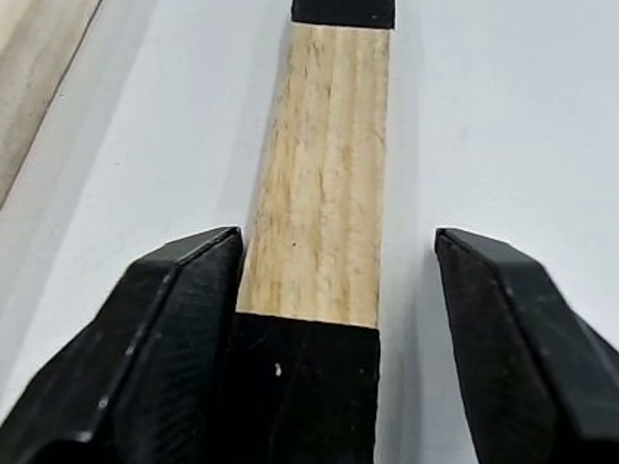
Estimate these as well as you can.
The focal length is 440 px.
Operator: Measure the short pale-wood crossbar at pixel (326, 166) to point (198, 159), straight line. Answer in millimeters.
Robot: 39 millimeters
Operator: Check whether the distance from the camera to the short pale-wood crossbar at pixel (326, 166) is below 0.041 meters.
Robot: nope
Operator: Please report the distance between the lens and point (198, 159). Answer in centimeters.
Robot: 11.8 centimeters
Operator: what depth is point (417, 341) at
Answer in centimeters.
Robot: 9.8 centimeters
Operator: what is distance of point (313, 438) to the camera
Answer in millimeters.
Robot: 76 millimeters
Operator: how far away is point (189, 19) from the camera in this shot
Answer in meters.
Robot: 0.137 meters
